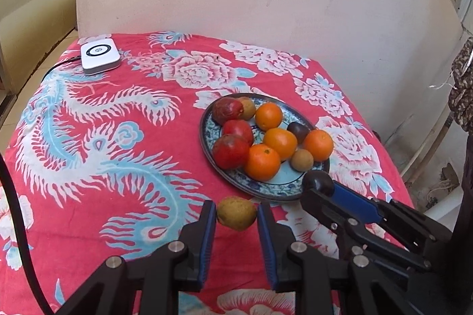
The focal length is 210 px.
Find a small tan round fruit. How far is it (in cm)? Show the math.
Position in the image: (302, 161)
Endpoints: (297, 170), (308, 150)
Size in the image = √((308 − 297)² + (170 − 150)²) = 23 px
Actual size ≈ 2.3 cm
Depth = focal length × actual size ÷ size in the image = 210 × 2.3 ÷ 23 = 21.0 cm
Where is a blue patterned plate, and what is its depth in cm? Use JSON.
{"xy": [285, 186], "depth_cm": 19.4}
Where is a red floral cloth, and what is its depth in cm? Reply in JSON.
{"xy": [110, 169], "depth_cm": 16.1}
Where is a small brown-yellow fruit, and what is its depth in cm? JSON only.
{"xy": [236, 213], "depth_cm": 11.6}
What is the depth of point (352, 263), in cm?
6.4
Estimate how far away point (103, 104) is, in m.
0.20
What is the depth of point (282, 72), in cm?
36.0
